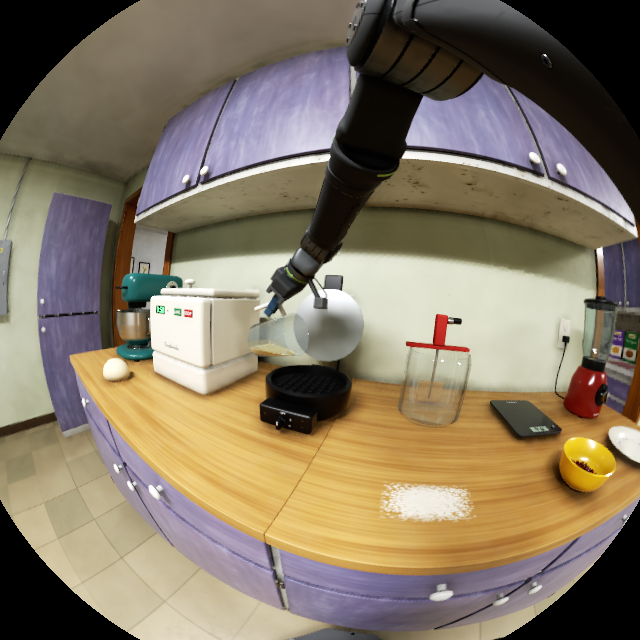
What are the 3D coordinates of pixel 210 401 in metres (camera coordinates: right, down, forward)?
(-0.281, 0.209, 0.493)

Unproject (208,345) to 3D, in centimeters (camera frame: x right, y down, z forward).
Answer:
(-28.5, 6.5, 51.4)

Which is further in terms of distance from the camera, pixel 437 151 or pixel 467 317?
pixel 467 317

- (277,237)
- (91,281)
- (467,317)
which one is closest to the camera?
(467,317)

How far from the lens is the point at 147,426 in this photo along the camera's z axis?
0.32 meters

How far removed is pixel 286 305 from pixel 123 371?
632mm

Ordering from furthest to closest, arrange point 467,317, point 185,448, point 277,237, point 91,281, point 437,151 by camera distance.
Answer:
point 91,281
point 277,237
point 467,317
point 437,151
point 185,448

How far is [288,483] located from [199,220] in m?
1.07

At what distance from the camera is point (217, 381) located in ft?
1.81

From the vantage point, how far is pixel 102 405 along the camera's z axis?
32.2cm

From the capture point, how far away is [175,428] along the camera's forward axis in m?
0.35

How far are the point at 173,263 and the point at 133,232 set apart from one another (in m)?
1.16

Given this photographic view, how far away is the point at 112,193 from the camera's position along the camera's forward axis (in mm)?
1230

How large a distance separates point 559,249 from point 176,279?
5.413 feet

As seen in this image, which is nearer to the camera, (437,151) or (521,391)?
(437,151)

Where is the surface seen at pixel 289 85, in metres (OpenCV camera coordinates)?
(-0.104, -0.799, 0.442)

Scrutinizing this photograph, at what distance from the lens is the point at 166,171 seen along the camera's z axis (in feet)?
2.10

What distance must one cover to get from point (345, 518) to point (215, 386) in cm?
47.2

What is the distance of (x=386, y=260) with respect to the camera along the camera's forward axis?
2.326 ft

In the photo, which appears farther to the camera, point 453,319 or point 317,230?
point 453,319

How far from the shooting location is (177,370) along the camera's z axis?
20.99 inches

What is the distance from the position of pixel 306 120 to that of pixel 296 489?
2.703 feet

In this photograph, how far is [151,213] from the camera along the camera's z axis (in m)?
0.69
